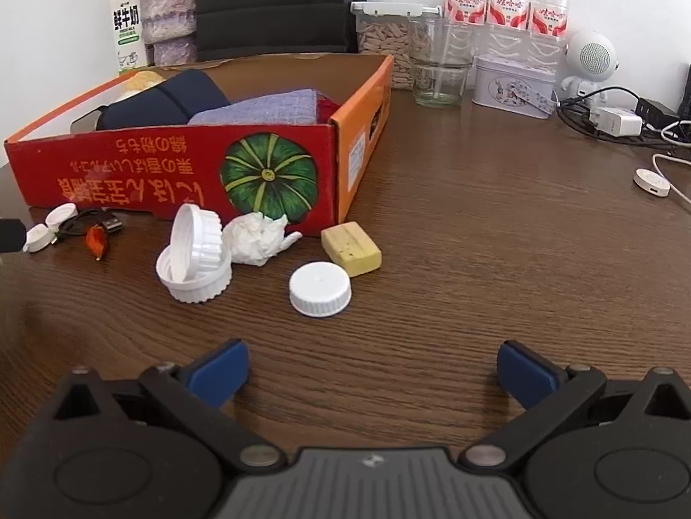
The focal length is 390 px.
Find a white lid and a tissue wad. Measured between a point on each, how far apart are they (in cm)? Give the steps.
White lid: at (321, 289), depth ≈ 17.9 cm
Tissue wad: at (257, 238), depth ≈ 19.9 cm
Offset in the image plane ≈ 4.5 cm
Depth offset = 19.9 − 17.9 = 2.0 cm
Total distance = √(offset in the image plane² + depth offset²) = √(4.5² + 2.0²) = 4.9 cm
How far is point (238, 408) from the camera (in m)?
0.14
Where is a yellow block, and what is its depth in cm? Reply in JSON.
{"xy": [351, 246], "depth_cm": 20.2}
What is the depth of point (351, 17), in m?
0.46
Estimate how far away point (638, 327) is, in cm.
17.2
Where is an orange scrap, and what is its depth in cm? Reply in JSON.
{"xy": [96, 241], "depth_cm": 20.2}
